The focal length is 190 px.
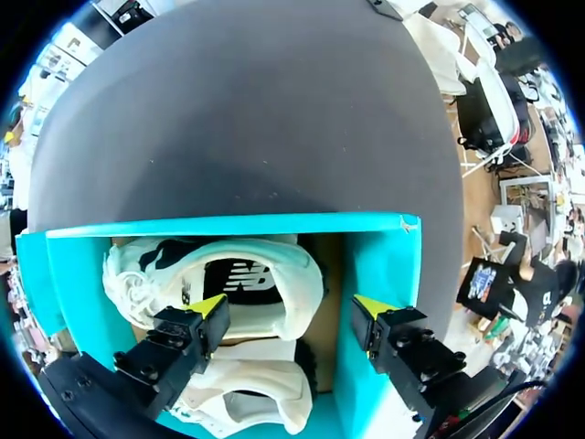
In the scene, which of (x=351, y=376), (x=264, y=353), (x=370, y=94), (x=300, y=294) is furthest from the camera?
(x=370, y=94)

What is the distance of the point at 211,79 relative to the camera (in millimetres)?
213

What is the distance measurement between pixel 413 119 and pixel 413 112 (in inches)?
0.53

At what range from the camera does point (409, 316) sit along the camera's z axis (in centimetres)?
6.7

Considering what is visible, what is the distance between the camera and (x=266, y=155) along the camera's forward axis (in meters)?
0.221

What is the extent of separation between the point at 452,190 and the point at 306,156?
9.51 inches

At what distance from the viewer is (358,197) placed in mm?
225

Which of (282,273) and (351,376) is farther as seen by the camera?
(351,376)

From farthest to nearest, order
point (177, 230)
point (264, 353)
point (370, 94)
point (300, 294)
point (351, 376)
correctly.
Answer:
point (370, 94), point (264, 353), point (351, 376), point (300, 294), point (177, 230)

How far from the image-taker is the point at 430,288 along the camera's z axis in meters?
0.234

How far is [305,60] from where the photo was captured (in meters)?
0.214

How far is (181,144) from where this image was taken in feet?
0.713

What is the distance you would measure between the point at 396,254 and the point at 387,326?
0.052 metres

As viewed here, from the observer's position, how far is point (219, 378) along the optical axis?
147 mm

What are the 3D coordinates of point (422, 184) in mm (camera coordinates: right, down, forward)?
(189, -57, 226)

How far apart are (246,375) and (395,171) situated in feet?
0.998

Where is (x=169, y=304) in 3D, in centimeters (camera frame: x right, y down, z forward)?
(-10.0, 6.6, 12.7)

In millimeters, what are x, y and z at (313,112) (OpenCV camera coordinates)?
(29, -143, 219)

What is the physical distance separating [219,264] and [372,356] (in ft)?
0.505

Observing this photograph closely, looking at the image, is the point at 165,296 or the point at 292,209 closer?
the point at 165,296

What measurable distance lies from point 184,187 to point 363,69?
319mm

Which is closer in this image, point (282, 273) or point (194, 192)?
point (282, 273)

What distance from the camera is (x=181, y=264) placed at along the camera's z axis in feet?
0.410
